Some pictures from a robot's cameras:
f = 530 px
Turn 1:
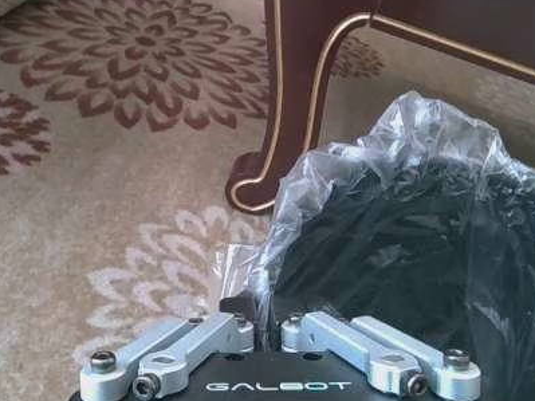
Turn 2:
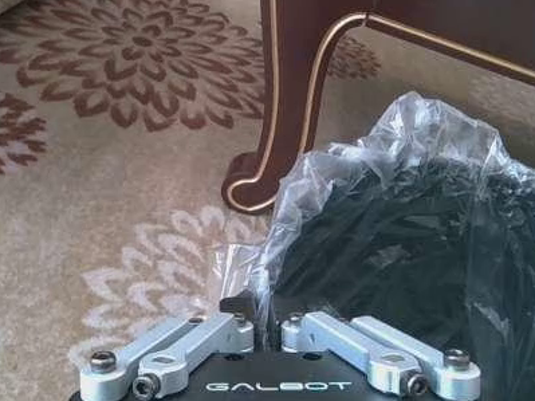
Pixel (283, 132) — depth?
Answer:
0.653m
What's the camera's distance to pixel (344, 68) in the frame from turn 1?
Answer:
1.193m
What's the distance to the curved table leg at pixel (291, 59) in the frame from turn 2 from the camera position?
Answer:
0.593m
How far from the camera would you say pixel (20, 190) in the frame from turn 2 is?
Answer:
0.637m
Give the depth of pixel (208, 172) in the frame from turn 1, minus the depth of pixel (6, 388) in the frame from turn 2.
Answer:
0.316m
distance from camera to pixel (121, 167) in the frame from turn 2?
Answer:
0.728m
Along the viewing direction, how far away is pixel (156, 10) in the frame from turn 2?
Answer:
1.133m
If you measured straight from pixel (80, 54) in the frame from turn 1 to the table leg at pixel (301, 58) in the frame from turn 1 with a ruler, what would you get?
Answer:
0.492m
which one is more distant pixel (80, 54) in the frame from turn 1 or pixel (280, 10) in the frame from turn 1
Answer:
Pixel (80, 54) in the frame from turn 1
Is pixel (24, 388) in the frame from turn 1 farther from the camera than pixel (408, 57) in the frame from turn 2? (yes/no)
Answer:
No
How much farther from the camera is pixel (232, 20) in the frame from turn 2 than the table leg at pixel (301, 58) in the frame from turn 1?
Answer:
0.623m
